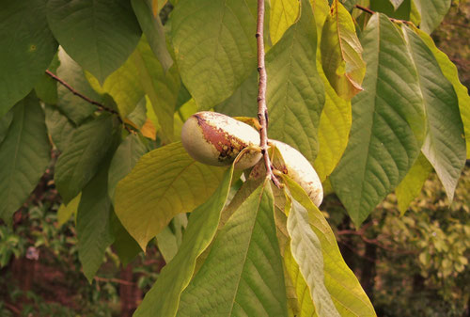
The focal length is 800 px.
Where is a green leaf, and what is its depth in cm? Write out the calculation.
Pixel: (382, 123)
Opposite edges: (357, 225), (397, 29)
Size in the image = √((397 - 357)² + (225 - 29)²) = 200 px
True size ≈ 22.5 cm
Distance = focal length · true size / size in the image = 800 · 22.5 / 200 = 90.0 cm
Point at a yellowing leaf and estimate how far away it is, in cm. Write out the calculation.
Pixel: (163, 190)
Opposite edges: (120, 221), (200, 163)
Size in the image = √((200 - 120)² + (221 - 163)²) = 99 px
True size ≈ 10.5 cm
Distance = focal length · true size / size in the image = 800 · 10.5 / 99 = 84.8 cm
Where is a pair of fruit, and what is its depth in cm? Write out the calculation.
Pixel: (243, 137)
Opposite edges: (183, 126), (321, 182)
Size in the image = √((321 - 183)² + (182 - 126)²) = 149 px
True size ≈ 13.5 cm
Distance = focal length · true size / size in the image = 800 · 13.5 / 149 = 72.5 cm
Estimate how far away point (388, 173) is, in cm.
88.2
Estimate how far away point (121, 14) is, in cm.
94.2
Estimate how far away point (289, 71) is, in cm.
85.4
